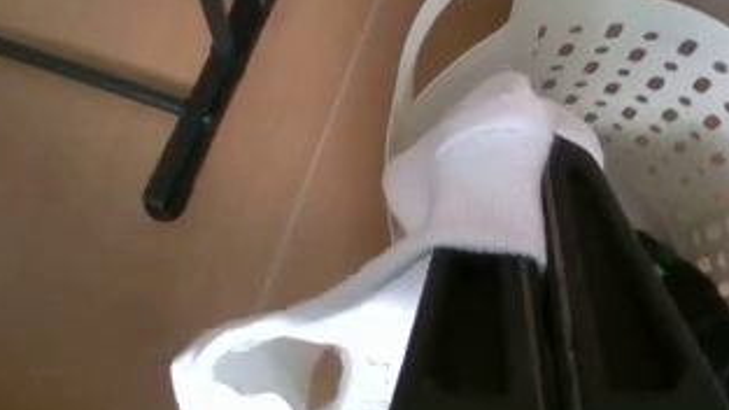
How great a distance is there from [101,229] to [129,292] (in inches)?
3.01

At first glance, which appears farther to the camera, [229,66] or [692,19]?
[229,66]

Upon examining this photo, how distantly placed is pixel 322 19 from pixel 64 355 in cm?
47.2

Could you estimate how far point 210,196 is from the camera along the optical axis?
0.874 m

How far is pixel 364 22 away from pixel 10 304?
50.0 cm

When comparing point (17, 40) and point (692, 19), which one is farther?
point (17, 40)

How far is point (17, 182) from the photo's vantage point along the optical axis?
2.858 ft

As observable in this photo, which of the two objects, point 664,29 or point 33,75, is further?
point 33,75

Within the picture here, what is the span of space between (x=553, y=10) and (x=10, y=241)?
0.614 m

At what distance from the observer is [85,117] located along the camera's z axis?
2.931ft

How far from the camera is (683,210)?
801 millimetres

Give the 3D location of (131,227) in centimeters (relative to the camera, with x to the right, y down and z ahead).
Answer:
(-24.7, 2.4, 86.3)

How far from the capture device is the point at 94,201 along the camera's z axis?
2.850 feet

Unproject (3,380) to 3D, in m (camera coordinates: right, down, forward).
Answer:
(-0.358, 0.177, 0.818)

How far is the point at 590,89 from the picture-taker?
723mm

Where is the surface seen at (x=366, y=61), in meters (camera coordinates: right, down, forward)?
(0.007, -0.174, 0.926)

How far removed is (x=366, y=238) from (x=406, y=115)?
1.097 ft

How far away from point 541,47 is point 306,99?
1.128ft

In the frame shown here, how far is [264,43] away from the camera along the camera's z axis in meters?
0.926

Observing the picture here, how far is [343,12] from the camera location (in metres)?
0.943

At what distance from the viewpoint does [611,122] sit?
2.528 ft
